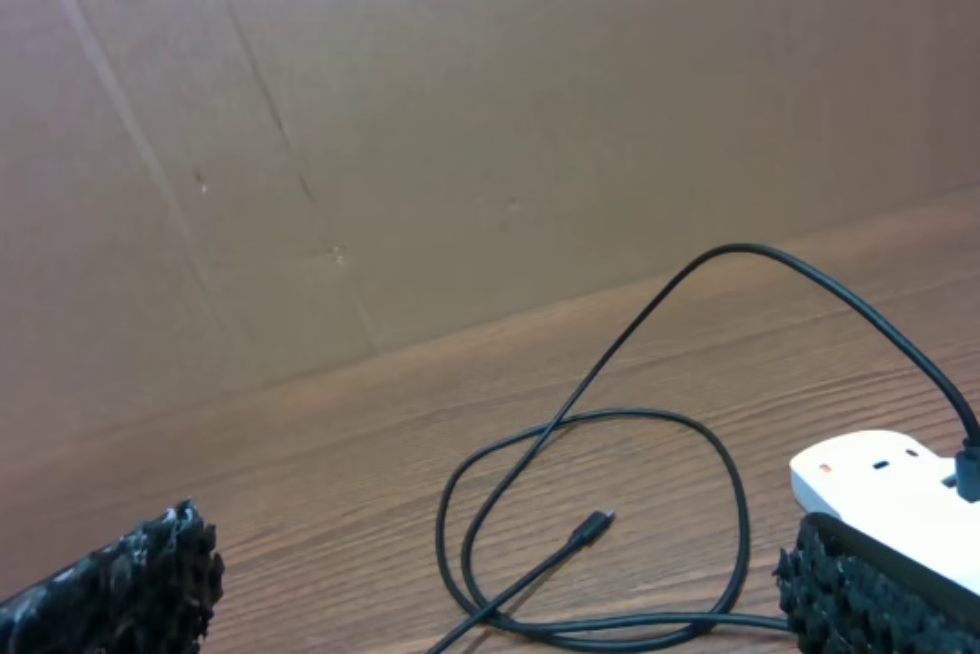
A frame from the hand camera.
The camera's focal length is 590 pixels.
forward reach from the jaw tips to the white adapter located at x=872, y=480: 16 centimeters
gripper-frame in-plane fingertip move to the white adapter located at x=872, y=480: 17 centimeters to the right, 11 centimeters down
